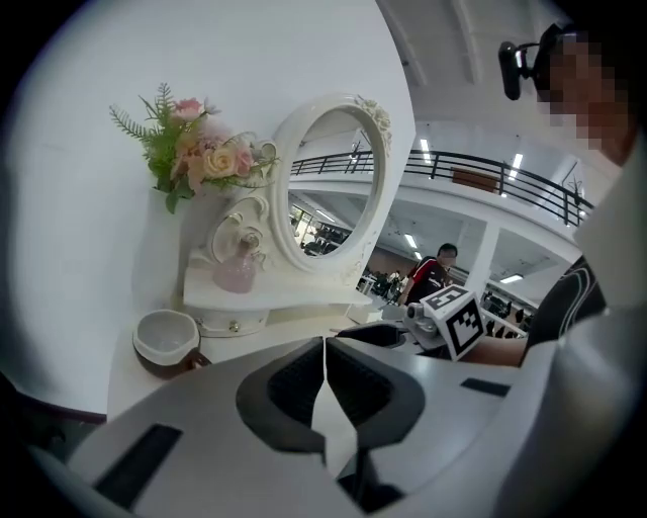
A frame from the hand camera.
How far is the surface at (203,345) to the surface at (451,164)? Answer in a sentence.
The actual distance between the surface at (203,345) and the surface at (451,164) is close to 398.5 cm.
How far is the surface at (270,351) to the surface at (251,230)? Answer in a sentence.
The actual distance between the surface at (270,351) and the surface at (251,230) is close to 31.7 cm.
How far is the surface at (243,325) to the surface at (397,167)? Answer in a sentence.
The actual distance between the surface at (243,325) and the surface at (397,167) is close to 98.0 cm.
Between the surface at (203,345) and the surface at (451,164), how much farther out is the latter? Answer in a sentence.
The depth of the surface at (451,164) exceeds that of the surface at (203,345) by 198.2 cm.
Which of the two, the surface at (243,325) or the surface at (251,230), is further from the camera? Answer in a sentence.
Of the surface at (243,325) and the surface at (251,230), the camera is farther from the surface at (251,230).
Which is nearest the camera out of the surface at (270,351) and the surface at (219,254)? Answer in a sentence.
Of the surface at (270,351) and the surface at (219,254), the camera is closer to the surface at (270,351).
